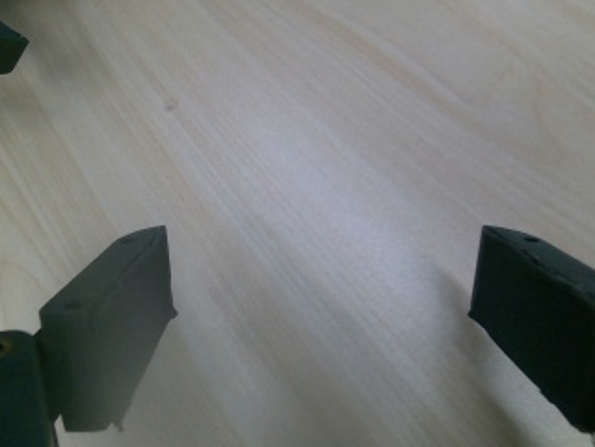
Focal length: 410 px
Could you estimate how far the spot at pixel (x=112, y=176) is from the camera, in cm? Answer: Around 14.9cm
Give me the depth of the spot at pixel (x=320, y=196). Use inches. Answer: Around 5.3in
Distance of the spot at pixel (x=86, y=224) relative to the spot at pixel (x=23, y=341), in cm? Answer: Around 9.0cm
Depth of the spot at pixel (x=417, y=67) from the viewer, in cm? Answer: Around 15.1cm
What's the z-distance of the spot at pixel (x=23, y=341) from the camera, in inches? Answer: Around 2.4in
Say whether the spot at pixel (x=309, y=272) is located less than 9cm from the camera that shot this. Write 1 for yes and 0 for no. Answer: 0
